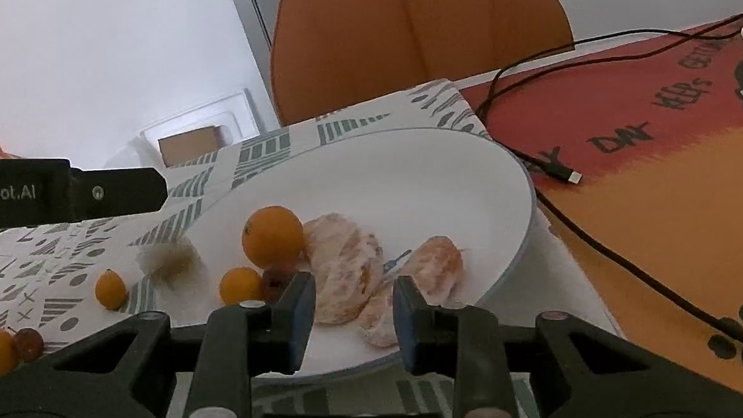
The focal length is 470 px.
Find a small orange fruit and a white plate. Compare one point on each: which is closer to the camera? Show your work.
Small orange fruit: pixel (273, 232), depth ≈ 26.1 cm
White plate: pixel (413, 186), depth ≈ 29.1 cm
Compare the depths: 26.1 < 29.1
Closer: small orange fruit
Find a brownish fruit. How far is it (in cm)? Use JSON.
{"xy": [29, 342], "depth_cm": 26.3}
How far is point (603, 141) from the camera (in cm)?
31.0
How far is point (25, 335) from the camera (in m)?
0.27
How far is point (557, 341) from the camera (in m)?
0.08
